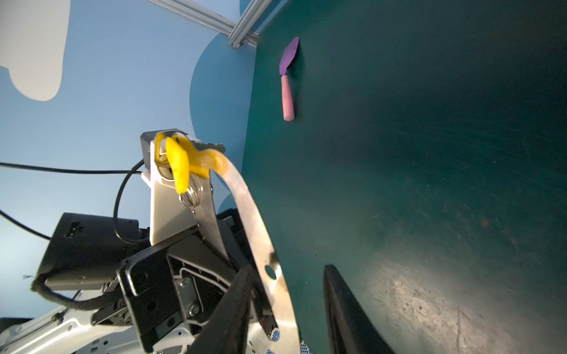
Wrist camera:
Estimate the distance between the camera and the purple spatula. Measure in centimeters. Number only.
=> 48.7
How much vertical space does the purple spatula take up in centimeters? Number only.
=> 2.6
